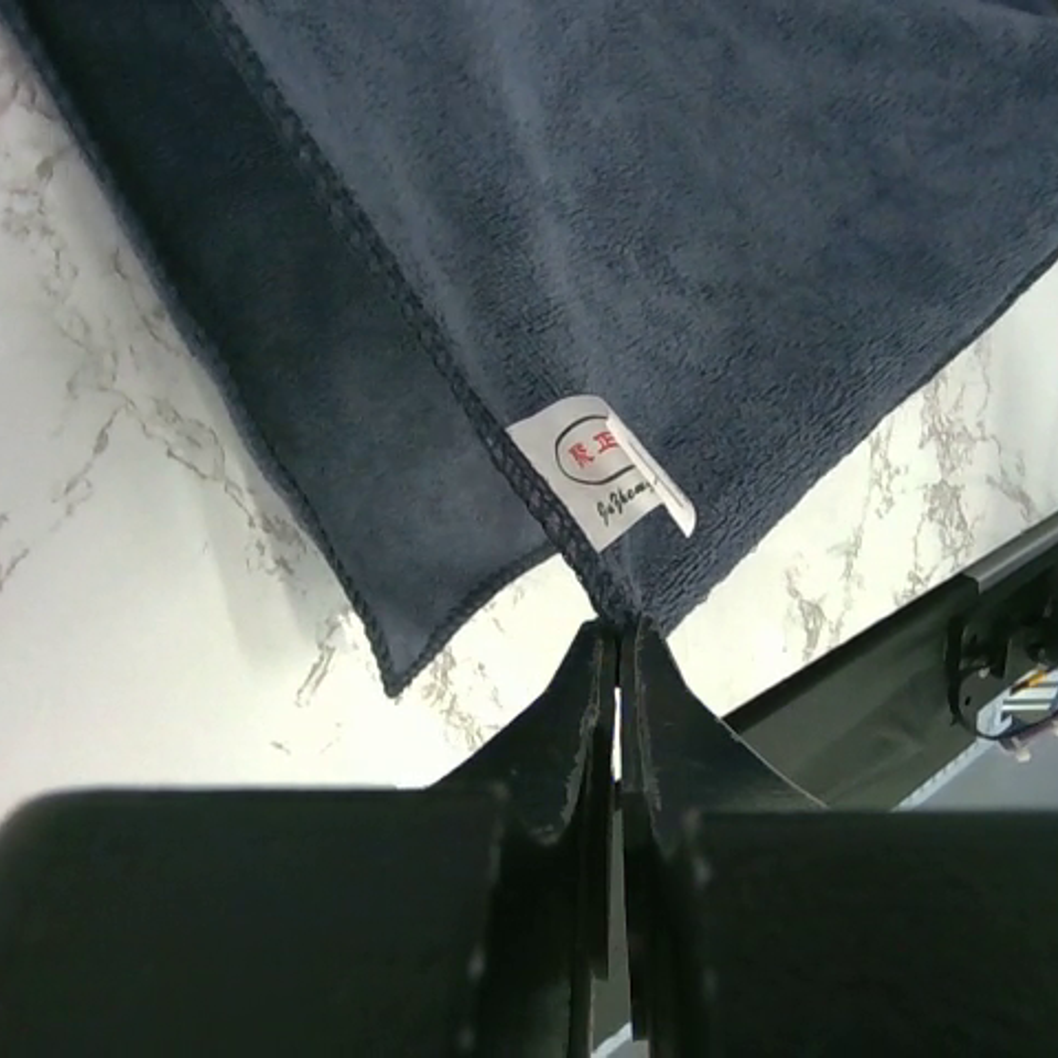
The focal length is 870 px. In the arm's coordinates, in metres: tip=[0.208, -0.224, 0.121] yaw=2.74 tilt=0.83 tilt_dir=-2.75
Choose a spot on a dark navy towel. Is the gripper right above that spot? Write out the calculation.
Dark navy towel: at (426, 221)
Going straight down, the gripper lands at: (380, 504)
Offset right in the picture ≈ -0.003 m
Offset up in the picture ≈ 0.069 m
Picture right, in the arm's axes = (cos(yaw), sin(yaw)) = (cos(2.74), sin(2.74)) = (-0.920, 0.391)
Picture up, in the arm's axes = (-sin(yaw), cos(yaw)) = (-0.391, -0.920)
Move = offset right * picture right + offset up * picture up = -0.003 * (-0.920, 0.391) + 0.069 * (-0.391, -0.920) = (-0.024, -0.065) m
Goal = tip + move = (0.208, -0.224) + (-0.024, -0.065) = (0.184, -0.289) m
Distance to move = sqrt((-0.024)^2 + (-0.065)^2) = 0.069 m
Lined up (within 0.02 m)? 0.069 >= 0.02, so no
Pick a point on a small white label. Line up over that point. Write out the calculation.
Small white label: at (598, 468)
Going straight down, the gripper lands at: (380, 504)
Offset right in the picture ≈ 0.001 m
Offset up in the picture ≈ 0.029 m
Picture right, in the arm's axes = (cos(yaw), sin(yaw)) = (cos(2.74), sin(2.74)) = (-0.920, 0.391)
Picture up, in the arm's axes = (-sin(yaw), cos(yaw)) = (-0.391, -0.920)
Move = offset right * picture right + offset up * picture up = 0.001 * (-0.920, 0.391) + 0.029 * (-0.391, -0.920) = (-0.012, -0.026) m
Goal = tip + move = (0.208, -0.224) + (-0.012, -0.026) = (0.196, -0.250) m
Distance to move = sqrt((-0.012)^2 + (-0.026)^2) = 0.029 m
Lined up before moving (within 0.02 m)? 0.029 >= 0.02, so no
